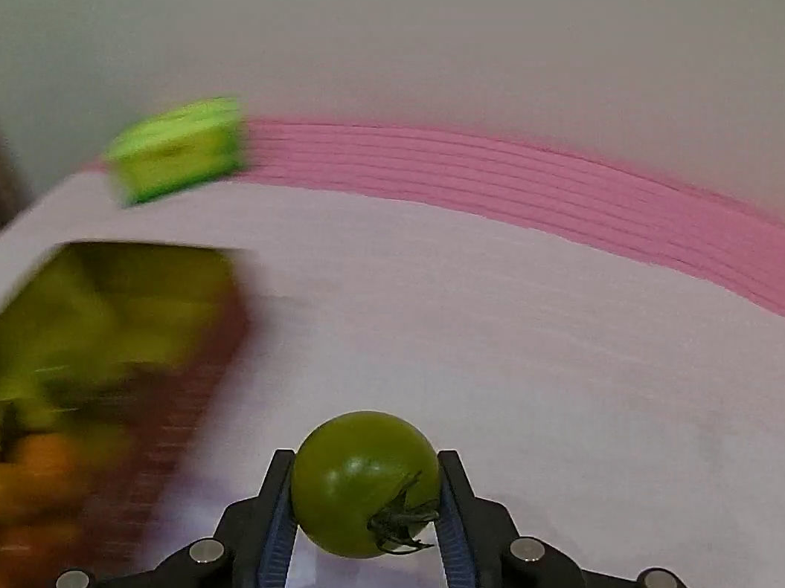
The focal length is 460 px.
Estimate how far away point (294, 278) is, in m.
0.30
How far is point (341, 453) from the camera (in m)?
0.10
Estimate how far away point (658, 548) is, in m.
0.15
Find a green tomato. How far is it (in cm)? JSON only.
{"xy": [365, 470], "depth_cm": 9.8}
